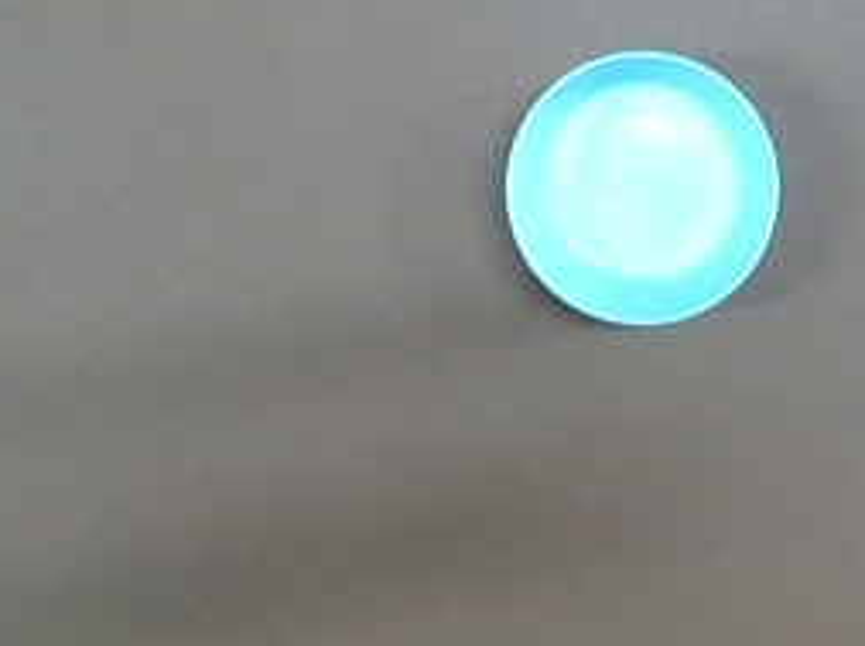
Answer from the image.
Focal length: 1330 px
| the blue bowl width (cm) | 12 |
